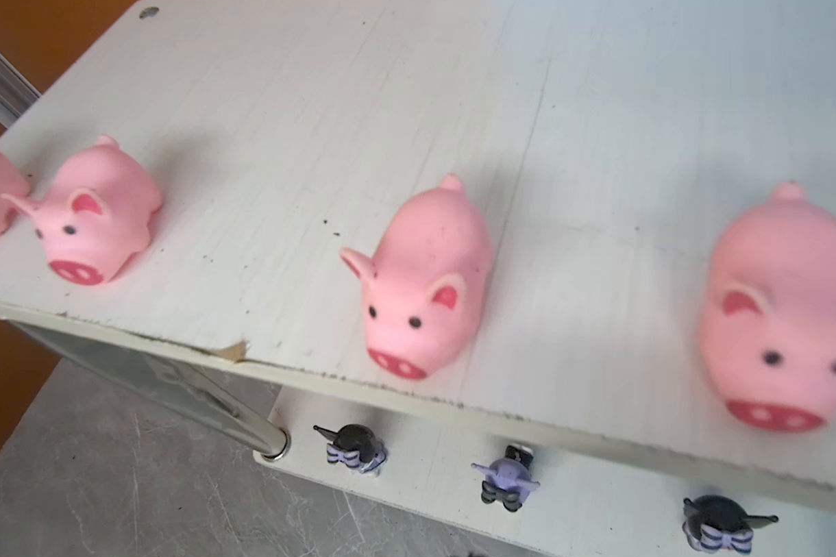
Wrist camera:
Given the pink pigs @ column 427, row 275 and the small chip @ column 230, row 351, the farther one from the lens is the small chip.
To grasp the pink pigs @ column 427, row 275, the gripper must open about 3.7 cm.
